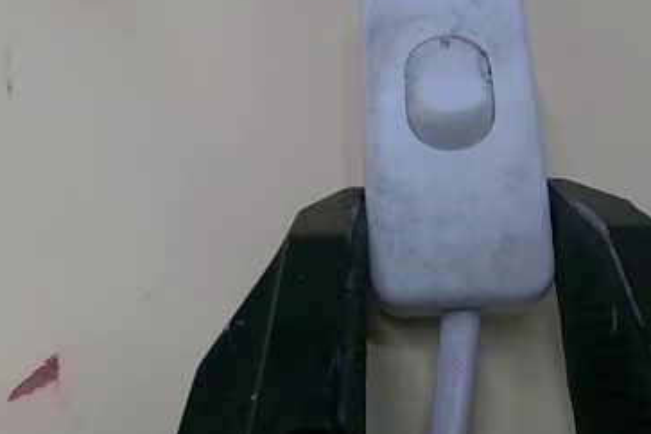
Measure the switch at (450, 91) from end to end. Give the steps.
Real size ≈ 1.6 cm
Opposite edges: (450, 36), (450, 149)
Apparent size = 149 − 36 = 113 px
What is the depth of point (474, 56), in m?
0.095
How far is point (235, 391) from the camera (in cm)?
6.5
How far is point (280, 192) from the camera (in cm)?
11.0
